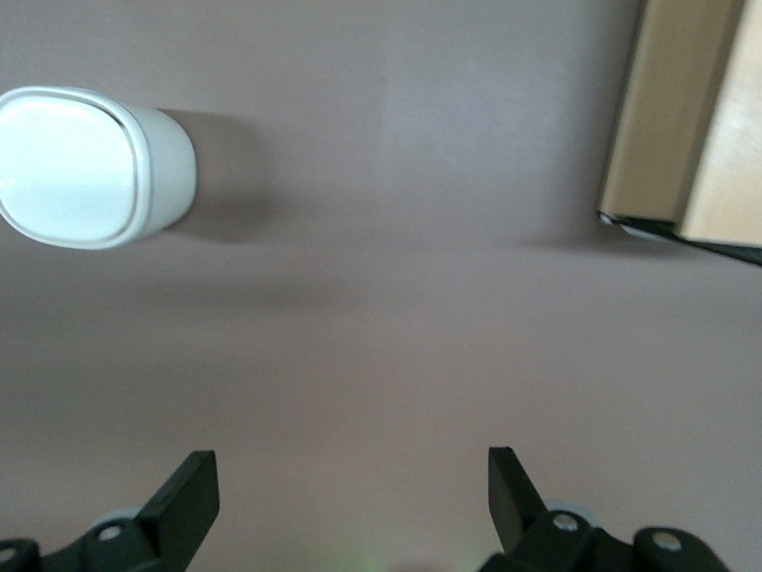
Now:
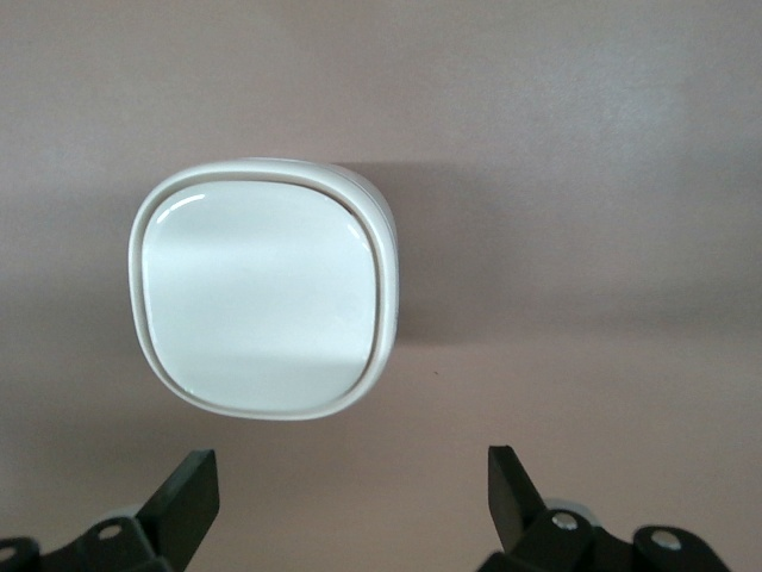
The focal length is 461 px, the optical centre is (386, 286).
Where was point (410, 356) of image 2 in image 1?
[210, 250]
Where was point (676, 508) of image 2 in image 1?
[396, 376]
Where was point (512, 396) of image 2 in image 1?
[281, 284]
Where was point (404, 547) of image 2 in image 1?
[207, 397]
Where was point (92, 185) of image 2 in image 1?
out of view
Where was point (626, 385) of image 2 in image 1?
[358, 282]
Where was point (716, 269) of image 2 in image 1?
[411, 205]
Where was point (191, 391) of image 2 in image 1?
[21, 222]
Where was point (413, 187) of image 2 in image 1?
[212, 129]
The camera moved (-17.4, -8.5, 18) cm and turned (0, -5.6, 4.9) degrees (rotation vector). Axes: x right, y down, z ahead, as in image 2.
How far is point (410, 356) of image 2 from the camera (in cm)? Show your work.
Same point in image 1: (210, 250)
Lens distortion: small
Without the rotation = (210, 250) rotated by (0, 5.6, -4.9) degrees = (258, 264)
Disparity in x = 258 - 410 = -152 px
Pixels from centre = 258 - 386 = -128 px
Depth = (focal length × move right - pixels from centre × move ahead) / disparity = (461 × (-17.4) - (-128) × 18) / (-152) = (-8021.4 - (-2304)) / (-152) = -5717.4 / (-152) = 37.6 cm
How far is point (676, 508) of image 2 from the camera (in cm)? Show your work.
Same point in image 1: (396, 376)
Lens distortion: small
Without the rotation = (396, 376) rotated by (0, 5.6, -4.9) degrees = (449, 374)
Disparity in x = 449 - 676 = -227 px
Pixels from centre = 449 - 386 = 63 px
Depth = (focal length × move right - pixels from centre × move ahead) / disparity = (461 × (-17.4) - 63 × 18) / (-227) = (-8021.4 - 1134) / (-227) = -9155.4 / (-227) = 40.3 cm
